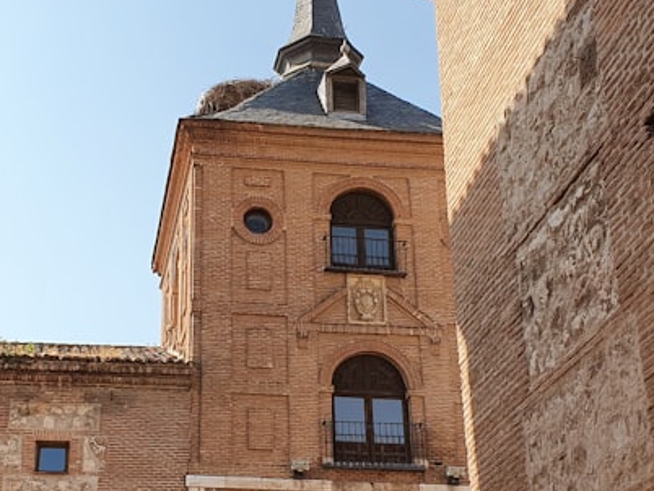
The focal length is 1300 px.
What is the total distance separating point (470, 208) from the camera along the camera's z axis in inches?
462

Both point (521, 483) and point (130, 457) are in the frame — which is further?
point (130, 457)

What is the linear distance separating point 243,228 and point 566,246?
37.3 feet

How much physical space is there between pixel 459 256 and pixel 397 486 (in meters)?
7.78

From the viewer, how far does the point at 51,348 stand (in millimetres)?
19161

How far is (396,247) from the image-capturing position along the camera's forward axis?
21.0 m

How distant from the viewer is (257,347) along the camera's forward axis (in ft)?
64.3

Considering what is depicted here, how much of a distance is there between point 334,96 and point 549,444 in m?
14.4

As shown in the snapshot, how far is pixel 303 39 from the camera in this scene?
93.6 feet

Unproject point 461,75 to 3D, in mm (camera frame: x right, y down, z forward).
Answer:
(1269, -1610, 12465)

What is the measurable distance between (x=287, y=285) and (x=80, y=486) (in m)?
4.49

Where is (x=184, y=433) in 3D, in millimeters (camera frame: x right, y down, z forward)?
(-2055, 2710, 18679)

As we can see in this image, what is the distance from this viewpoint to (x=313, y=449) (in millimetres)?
18887

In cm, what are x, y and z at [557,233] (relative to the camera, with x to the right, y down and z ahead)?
(173, -9, 986)

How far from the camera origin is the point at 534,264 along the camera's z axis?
10.2m

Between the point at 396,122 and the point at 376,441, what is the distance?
6012 mm

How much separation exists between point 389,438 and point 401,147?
5.09 m

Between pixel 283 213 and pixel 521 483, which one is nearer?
pixel 521 483

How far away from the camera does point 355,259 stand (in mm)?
20916

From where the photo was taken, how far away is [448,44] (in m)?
12.9
